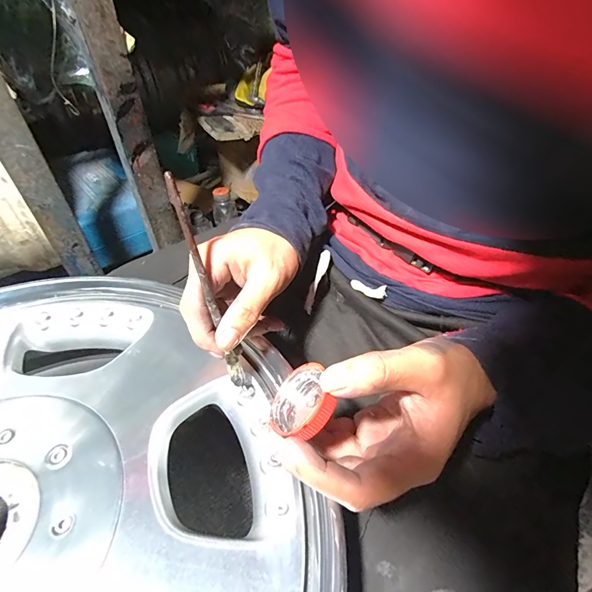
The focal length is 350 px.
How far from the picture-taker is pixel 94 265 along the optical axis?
588 mm

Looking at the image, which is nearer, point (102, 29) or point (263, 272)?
point (263, 272)

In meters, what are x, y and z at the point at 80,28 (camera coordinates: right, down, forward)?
(-0.275, -0.341, 0.448)

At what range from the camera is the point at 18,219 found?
53.5cm

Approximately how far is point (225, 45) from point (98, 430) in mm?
1348

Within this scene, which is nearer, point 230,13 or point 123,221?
point 123,221

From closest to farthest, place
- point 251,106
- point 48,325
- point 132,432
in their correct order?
point 132,432 → point 48,325 → point 251,106

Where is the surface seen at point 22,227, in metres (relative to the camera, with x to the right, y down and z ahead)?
(-0.424, -0.106, 0.544)

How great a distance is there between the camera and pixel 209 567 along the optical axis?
0.22 meters

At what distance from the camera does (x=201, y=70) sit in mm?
1182

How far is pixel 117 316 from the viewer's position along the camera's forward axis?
357 millimetres

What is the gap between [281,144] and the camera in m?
0.35

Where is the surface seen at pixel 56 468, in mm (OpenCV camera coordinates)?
(-163, 117, 239)

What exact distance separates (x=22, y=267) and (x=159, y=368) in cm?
51.3

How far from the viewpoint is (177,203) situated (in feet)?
0.74

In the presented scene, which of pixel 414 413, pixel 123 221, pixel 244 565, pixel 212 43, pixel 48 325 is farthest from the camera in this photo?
pixel 212 43

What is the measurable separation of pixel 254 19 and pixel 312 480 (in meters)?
1.46

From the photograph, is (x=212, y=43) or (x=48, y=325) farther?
(x=212, y=43)

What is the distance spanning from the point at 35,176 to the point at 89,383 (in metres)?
0.34

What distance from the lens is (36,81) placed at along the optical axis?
0.59 m

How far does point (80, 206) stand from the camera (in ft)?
2.22

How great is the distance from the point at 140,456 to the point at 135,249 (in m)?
0.58

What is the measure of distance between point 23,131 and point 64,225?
0.13 m
